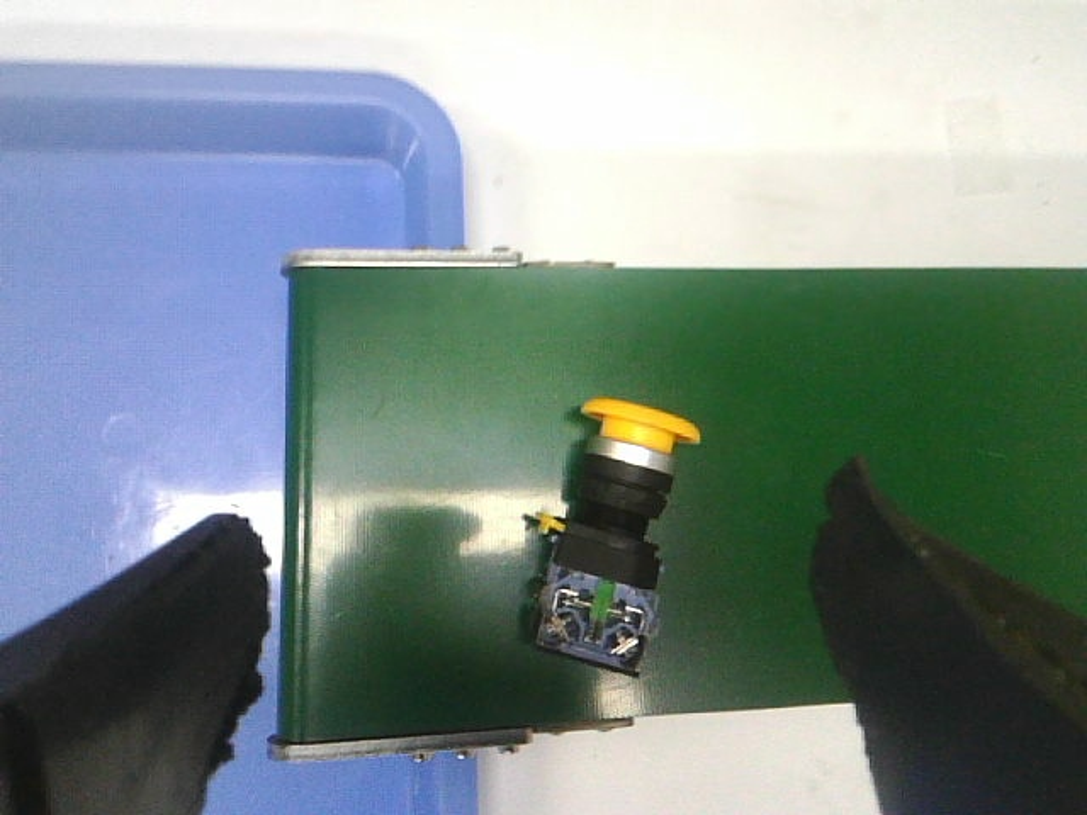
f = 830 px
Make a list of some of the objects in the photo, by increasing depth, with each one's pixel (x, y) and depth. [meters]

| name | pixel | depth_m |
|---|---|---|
| green board | [433, 410] | 0.267 |
| blue plastic tray | [150, 216] | 0.327 |

